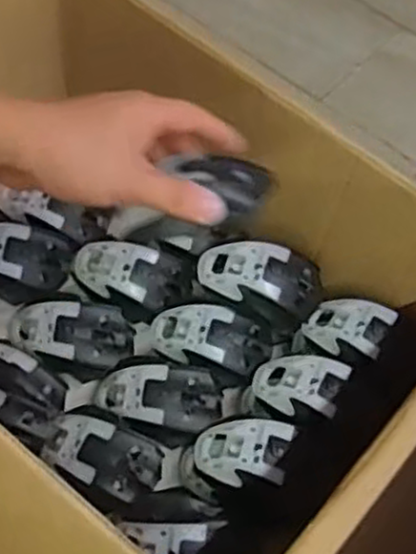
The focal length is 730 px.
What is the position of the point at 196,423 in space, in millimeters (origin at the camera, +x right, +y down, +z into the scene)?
(-11, 131, 645)

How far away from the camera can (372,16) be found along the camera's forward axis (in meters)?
1.52

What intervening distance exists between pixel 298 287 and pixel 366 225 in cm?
8.4

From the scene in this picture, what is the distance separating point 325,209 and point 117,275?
0.683 ft

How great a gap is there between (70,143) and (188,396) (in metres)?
0.30

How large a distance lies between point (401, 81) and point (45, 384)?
1036 millimetres

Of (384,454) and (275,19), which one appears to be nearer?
(384,454)

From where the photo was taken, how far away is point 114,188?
455mm

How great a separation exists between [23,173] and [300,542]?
0.28 m

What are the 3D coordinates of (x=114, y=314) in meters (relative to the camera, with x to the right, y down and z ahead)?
(-0.087, 0.035, 0.682)

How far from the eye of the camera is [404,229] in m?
0.63

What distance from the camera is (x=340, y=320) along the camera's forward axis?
67.2cm

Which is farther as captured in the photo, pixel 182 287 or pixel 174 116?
pixel 182 287

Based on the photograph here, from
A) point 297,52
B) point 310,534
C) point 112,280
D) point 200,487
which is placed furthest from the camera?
point 297,52

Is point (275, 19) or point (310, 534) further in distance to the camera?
point (275, 19)

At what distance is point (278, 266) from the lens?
26.75 inches

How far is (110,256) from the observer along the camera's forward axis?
0.72m

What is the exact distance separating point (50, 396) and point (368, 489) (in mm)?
333

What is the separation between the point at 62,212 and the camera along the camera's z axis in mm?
748

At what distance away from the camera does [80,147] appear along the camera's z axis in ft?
1.42

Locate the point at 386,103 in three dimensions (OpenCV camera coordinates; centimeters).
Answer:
(33.5, -32.3, 140.6)

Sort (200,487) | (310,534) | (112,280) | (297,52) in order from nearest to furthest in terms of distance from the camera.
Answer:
1. (310,534)
2. (200,487)
3. (112,280)
4. (297,52)

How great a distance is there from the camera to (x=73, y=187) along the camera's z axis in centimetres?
44.7
